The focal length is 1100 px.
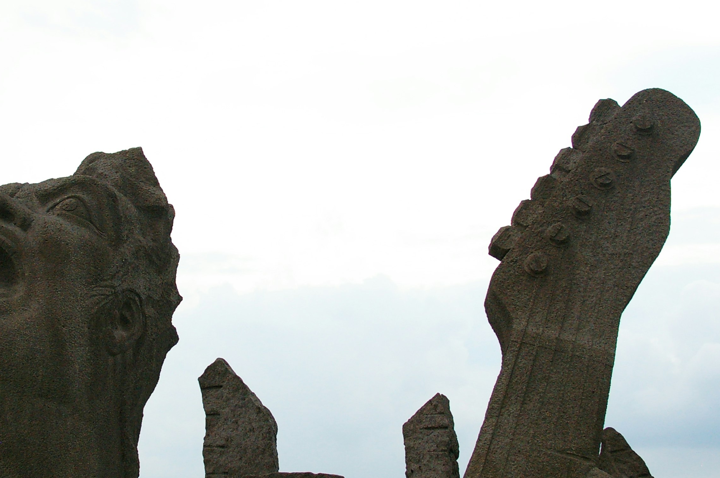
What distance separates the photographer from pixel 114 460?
17.1 feet

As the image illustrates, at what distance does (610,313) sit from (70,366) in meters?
2.65

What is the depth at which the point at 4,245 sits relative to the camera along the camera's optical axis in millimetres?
4975

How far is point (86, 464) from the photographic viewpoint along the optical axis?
4935mm

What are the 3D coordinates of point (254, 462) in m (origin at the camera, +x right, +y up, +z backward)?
(-0.59, -1.25, -6.17)

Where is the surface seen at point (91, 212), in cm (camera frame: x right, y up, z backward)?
(-129, 13, -523)

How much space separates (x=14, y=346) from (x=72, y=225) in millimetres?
679

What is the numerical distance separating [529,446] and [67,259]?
2357 mm

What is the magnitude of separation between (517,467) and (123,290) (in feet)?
6.73

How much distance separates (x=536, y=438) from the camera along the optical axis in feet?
17.7

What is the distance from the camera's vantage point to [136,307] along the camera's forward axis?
208 inches

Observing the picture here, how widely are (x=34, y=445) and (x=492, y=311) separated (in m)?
2.39

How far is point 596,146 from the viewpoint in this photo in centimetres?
582

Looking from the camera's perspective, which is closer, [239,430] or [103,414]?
[103,414]

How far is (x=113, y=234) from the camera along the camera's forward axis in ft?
17.3

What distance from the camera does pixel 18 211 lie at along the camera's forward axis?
505 centimetres

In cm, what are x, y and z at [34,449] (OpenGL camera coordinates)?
(-144, -93, -481)

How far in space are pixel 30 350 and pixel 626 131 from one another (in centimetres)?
320

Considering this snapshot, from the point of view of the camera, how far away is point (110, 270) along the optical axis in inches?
204
